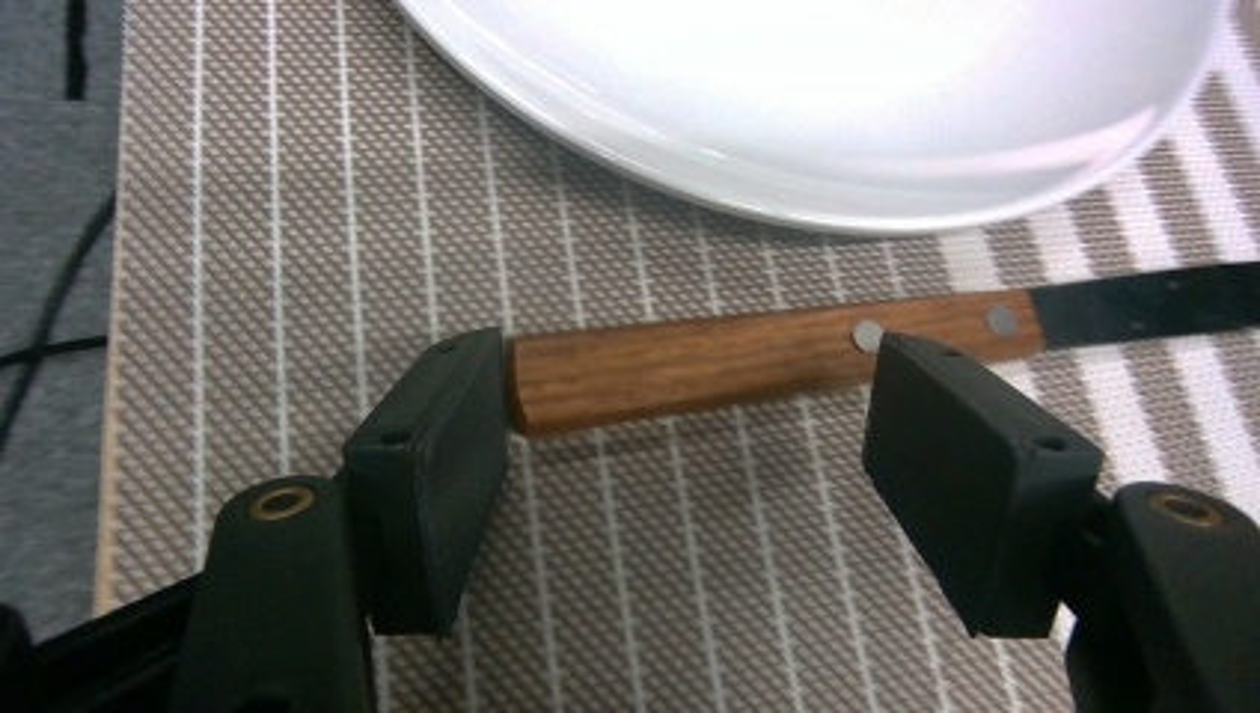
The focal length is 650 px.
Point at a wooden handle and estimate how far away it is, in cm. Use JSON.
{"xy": [595, 378], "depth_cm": 10.1}
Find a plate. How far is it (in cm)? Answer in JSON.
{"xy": [887, 117], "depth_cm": 13.2}
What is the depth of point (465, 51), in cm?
10.6
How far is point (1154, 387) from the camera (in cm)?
13.1
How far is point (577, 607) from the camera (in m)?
0.10
